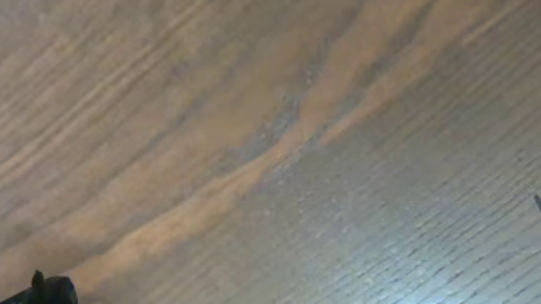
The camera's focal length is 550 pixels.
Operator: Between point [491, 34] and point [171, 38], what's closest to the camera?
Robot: Point [491, 34], I think.
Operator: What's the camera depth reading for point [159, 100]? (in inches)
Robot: It's 10.7 in away.
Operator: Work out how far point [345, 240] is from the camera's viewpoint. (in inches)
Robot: Depth: 9.7 in.
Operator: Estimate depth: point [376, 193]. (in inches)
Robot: Approximately 9.5 in.
